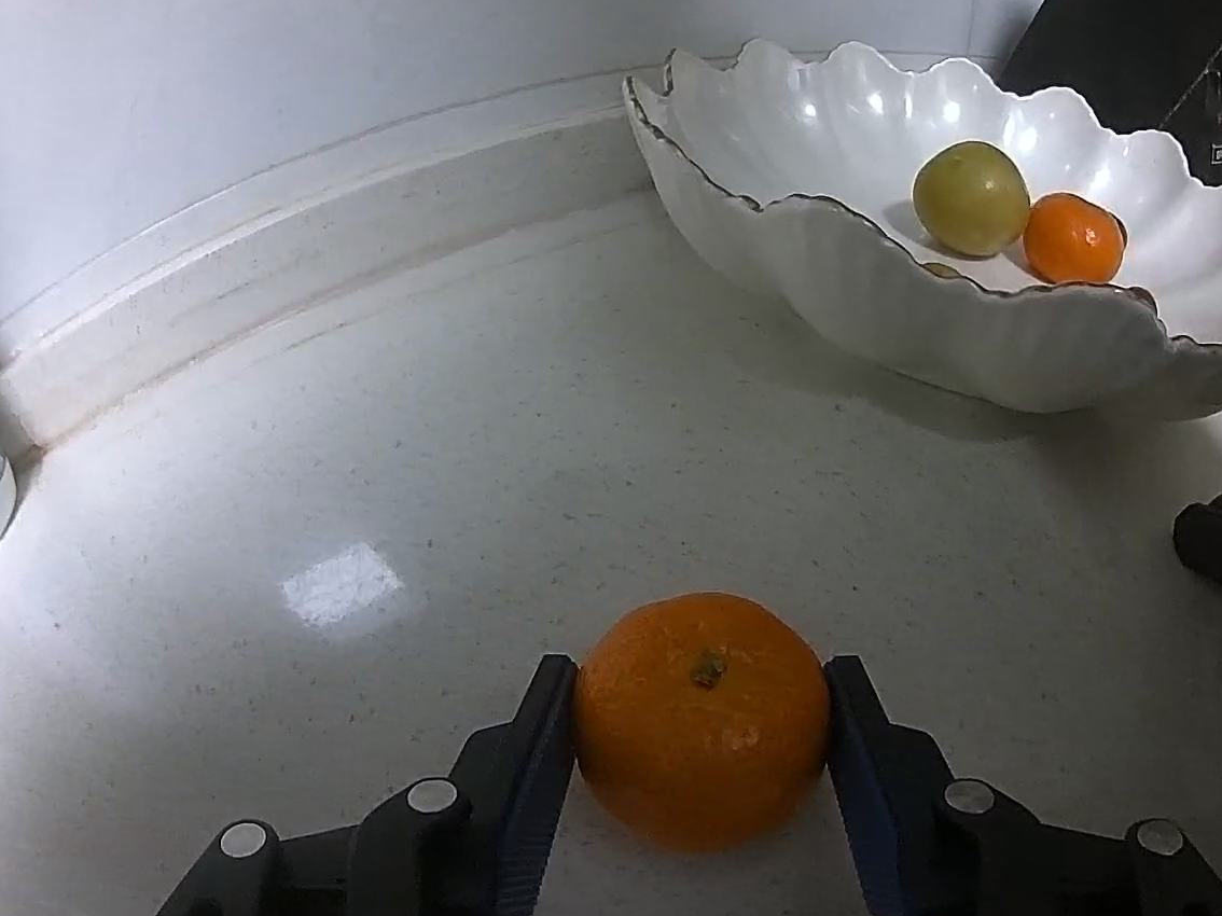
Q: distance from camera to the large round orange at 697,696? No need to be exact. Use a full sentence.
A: In this image, the depth of the large round orange at 697,696 is roughly 0.10 metres.
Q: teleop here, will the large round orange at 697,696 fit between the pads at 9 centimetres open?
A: yes
